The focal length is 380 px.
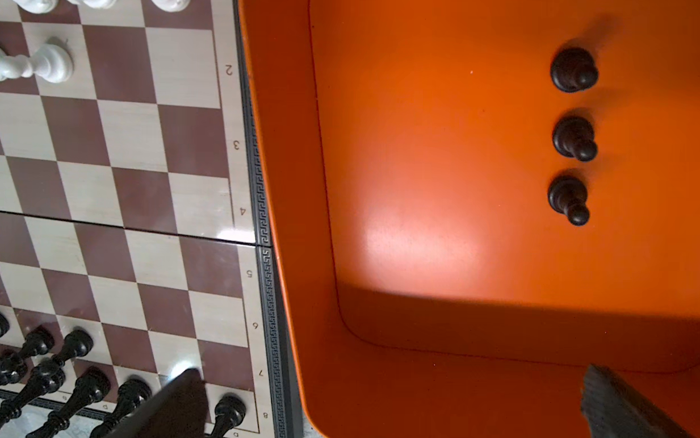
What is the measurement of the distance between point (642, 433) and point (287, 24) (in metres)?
0.146

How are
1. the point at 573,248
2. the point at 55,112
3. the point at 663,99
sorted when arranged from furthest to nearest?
1. the point at 55,112
2. the point at 573,248
3. the point at 663,99

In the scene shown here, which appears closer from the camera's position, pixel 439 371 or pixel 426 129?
pixel 426 129

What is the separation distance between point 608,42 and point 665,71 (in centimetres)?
2.4

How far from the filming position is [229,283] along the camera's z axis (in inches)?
8.39

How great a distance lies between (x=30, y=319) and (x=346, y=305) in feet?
0.656

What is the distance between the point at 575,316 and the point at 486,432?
0.215 feet

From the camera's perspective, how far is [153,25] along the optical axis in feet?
0.542

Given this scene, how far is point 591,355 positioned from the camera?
0.614 ft

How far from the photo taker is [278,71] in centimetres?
13.1

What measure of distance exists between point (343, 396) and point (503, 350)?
84mm

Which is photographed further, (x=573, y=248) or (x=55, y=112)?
(x=55, y=112)

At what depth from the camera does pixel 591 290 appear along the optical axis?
6.80 inches

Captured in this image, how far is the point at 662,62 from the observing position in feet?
0.415

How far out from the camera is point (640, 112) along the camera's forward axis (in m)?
0.136

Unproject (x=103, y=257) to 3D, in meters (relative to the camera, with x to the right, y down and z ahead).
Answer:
(-0.132, 0.018, 0.229)

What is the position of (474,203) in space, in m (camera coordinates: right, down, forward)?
(0.057, -0.007, 0.170)

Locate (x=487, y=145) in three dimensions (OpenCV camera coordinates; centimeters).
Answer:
(6.0, -3.0, 15.8)

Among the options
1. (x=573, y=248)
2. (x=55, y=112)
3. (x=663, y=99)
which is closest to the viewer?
(x=663, y=99)

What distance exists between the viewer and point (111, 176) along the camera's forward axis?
20.4cm

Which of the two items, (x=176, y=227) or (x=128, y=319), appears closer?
(x=176, y=227)

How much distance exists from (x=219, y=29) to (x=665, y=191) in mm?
195

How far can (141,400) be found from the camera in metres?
0.261
